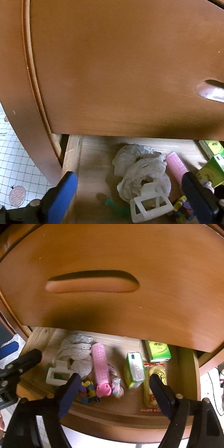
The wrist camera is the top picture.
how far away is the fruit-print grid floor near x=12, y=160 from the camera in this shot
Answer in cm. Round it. It's 38 cm away.
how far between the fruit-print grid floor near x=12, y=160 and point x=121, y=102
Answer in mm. Just about 467 mm.
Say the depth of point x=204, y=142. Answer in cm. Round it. Approximately 26 cm.
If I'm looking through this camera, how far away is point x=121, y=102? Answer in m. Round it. I'd estimate 0.12 m.
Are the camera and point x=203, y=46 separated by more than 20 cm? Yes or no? No.
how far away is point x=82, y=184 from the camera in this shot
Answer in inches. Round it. The depth is 8 in.
